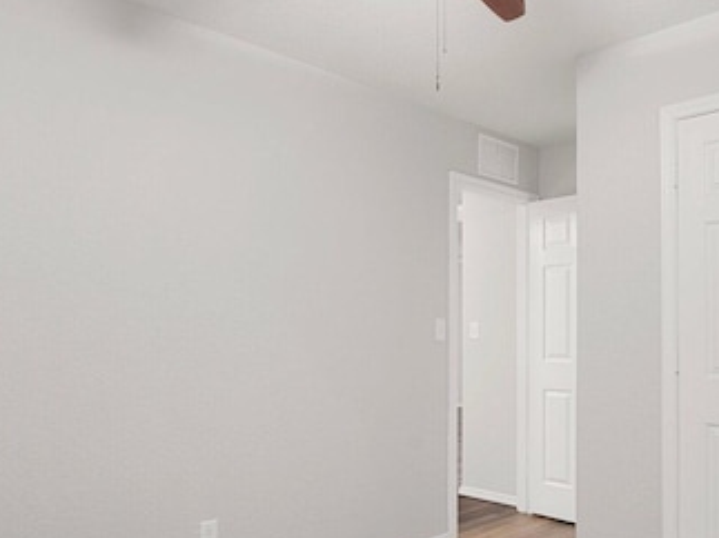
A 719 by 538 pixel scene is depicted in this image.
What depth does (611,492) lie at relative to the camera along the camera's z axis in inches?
109

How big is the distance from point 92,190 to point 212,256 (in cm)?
53

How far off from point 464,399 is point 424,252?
1.55m

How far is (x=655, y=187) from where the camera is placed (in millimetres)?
2761

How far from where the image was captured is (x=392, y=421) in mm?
3546

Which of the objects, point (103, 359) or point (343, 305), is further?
point (343, 305)

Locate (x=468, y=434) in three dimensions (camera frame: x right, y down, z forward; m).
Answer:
(0.84, 1.27, 4.89)

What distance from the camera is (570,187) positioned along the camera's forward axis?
4438mm

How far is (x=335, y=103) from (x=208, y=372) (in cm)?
148

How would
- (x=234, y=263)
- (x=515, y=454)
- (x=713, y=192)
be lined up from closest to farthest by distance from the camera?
(x=713, y=192)
(x=234, y=263)
(x=515, y=454)

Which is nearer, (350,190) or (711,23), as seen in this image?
(711,23)

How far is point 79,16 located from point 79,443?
1.59 m

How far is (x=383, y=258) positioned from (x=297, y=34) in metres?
1.17

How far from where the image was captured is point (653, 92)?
9.25ft

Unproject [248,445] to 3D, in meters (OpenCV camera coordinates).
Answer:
(-0.48, 0.80, 3.00)

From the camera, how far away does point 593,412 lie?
2893 millimetres

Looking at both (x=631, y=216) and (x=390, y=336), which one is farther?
(x=390, y=336)

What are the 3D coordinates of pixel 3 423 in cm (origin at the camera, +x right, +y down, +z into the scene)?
(-120, 54, 243)

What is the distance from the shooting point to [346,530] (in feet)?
10.8

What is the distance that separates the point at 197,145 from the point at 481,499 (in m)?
3.29

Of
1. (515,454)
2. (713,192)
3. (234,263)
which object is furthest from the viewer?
(515,454)

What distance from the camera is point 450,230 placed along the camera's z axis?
12.8ft

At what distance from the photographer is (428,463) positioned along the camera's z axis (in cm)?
369
